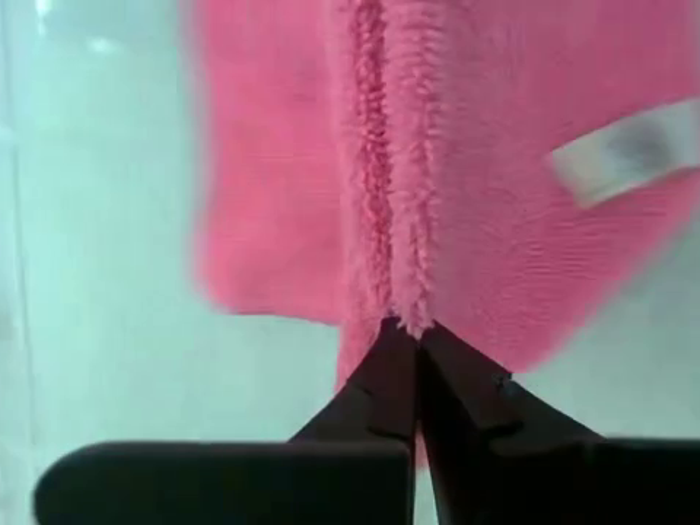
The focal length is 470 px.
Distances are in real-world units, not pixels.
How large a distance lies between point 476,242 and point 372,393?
0.099 m

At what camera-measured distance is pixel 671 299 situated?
0.146 m

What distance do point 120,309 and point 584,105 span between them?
0.225 metres

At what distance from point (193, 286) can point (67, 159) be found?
8.8 centimetres

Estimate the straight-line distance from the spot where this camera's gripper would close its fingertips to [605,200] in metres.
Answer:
0.085

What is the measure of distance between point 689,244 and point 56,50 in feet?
0.869

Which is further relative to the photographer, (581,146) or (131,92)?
(131,92)

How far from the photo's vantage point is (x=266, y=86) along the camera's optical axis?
0.588 ft

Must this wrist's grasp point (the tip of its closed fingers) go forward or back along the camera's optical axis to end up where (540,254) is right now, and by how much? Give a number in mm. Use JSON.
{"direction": "forward", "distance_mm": 46}

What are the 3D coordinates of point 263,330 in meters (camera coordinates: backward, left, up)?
(-0.211, 0.038, -0.030)

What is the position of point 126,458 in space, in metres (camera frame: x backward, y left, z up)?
(-0.035, 0.016, -0.014)

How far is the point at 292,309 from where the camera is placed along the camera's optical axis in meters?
0.200

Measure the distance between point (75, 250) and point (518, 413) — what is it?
0.244 m

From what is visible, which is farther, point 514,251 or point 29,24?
point 29,24

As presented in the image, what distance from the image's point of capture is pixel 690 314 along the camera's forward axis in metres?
0.145

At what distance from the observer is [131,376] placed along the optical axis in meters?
0.251

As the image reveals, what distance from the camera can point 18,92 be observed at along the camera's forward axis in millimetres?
232

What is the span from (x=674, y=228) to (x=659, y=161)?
0.022m

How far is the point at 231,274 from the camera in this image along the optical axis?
0.683ft

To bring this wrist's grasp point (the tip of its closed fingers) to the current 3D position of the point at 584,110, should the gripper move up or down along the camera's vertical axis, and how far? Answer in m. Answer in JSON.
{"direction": "up", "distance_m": 0.067}

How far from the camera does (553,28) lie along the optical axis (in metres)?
0.140

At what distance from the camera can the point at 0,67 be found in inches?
9.13

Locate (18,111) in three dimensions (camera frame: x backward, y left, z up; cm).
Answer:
(-23.5, 16.2, 7.4)

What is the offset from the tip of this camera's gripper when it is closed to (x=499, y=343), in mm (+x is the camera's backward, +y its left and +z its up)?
(-55, -39, -8)

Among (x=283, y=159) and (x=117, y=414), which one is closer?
(x=283, y=159)
